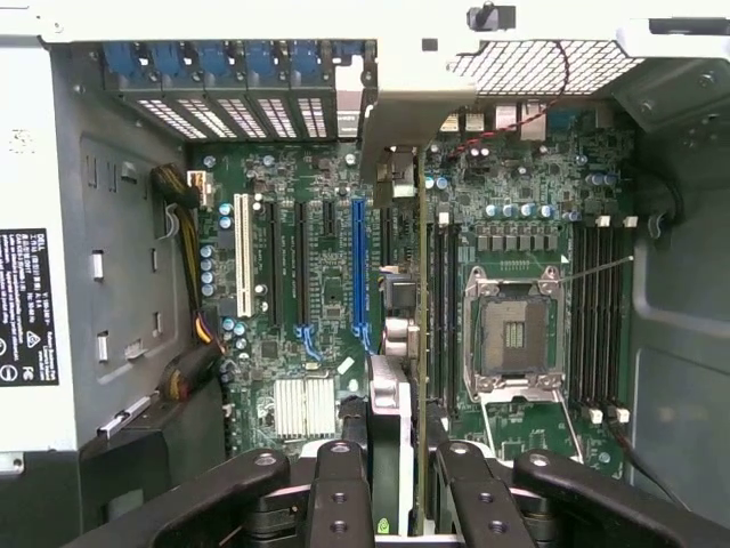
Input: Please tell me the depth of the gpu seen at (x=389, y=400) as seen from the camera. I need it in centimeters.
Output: 13.2 centimeters
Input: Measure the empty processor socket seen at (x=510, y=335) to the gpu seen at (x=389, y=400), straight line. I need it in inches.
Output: 9.0 inches
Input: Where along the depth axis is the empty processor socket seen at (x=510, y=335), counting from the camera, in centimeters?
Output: 33.5 centimeters
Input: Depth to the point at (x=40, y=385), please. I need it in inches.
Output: 7.2 inches
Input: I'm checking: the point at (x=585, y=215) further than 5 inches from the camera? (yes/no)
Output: Yes
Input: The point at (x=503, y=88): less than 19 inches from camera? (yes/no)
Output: Yes
